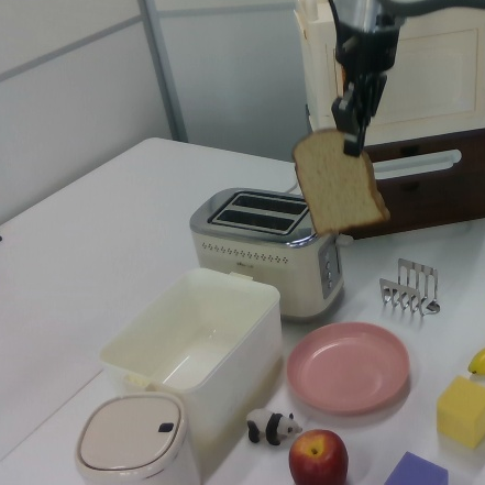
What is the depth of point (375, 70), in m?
0.805
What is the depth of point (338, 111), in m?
0.816
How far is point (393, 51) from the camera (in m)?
0.809
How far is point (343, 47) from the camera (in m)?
0.800
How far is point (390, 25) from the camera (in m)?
0.772
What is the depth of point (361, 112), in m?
0.853
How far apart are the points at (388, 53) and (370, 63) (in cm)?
2.6
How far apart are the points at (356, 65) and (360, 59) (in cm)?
0.8
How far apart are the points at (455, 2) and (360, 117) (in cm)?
26.1
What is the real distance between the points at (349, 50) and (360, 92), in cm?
5.6
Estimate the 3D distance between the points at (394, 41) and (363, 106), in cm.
9.0
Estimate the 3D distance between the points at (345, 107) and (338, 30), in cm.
9.2
